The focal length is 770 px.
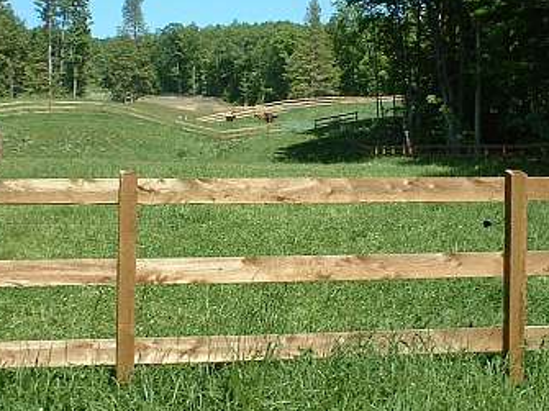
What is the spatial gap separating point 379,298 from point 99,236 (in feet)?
21.0

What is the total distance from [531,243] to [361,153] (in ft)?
117

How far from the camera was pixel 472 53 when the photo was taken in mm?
43470

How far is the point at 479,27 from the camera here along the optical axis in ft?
129

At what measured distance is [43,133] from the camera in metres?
53.5

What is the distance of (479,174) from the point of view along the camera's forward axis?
982 inches

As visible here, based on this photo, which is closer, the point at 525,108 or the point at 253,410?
the point at 253,410

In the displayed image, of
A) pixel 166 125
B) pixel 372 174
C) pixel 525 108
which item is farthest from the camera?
pixel 166 125

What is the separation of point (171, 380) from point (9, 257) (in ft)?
21.4

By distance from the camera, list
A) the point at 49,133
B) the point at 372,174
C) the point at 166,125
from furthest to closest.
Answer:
1. the point at 166,125
2. the point at 49,133
3. the point at 372,174

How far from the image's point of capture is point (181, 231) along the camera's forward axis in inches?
543

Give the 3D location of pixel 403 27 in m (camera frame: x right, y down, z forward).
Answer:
(7.94, -10.95, 46.41)

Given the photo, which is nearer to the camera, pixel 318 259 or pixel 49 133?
pixel 318 259

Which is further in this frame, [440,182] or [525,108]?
[525,108]

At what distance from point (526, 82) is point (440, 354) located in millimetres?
36175

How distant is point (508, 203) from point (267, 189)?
5.89 feet

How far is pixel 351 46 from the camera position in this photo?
50.6 meters

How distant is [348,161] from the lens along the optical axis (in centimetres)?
4313

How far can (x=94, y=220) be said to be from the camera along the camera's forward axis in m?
15.7

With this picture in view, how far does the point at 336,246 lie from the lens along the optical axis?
11.9 metres

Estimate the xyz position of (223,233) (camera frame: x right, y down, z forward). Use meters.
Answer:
(-0.89, 0.48, 13.42)

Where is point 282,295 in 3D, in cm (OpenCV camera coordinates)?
(9, 101, 880)

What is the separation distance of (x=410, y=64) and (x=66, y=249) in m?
40.3
